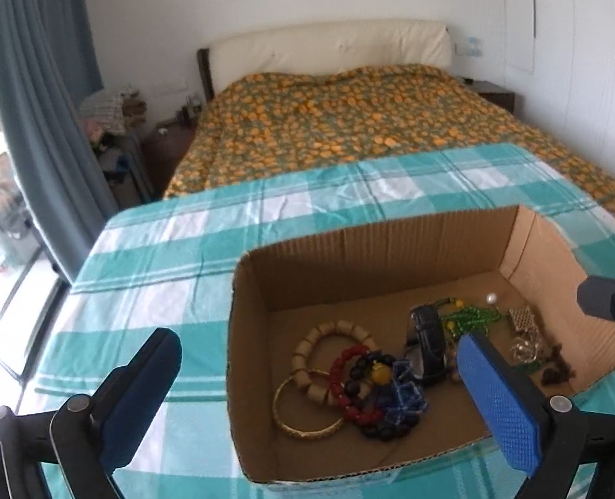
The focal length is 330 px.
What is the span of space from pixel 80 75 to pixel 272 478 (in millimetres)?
2554

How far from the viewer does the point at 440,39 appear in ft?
6.091

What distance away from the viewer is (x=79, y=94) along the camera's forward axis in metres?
1.720

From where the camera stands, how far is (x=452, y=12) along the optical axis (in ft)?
6.057

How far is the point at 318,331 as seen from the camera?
307 millimetres

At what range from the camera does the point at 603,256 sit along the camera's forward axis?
1.066ft

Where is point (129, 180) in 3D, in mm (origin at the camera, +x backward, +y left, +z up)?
(-1930, 1164, 437)

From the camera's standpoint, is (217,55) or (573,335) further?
(217,55)

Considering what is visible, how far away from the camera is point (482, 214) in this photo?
297mm

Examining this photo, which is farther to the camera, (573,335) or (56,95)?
(56,95)

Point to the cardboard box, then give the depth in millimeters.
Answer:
(374, 247), 308 millimeters

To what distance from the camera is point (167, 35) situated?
70.57 inches

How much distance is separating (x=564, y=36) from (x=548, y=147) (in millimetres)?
1166

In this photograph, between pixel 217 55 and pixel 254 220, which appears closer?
pixel 254 220

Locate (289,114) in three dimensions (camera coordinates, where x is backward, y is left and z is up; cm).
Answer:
(-172.8, 10.4, 74.2)

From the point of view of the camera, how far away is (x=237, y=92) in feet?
5.882

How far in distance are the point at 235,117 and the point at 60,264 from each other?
1.261 meters

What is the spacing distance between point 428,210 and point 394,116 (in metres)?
1.316
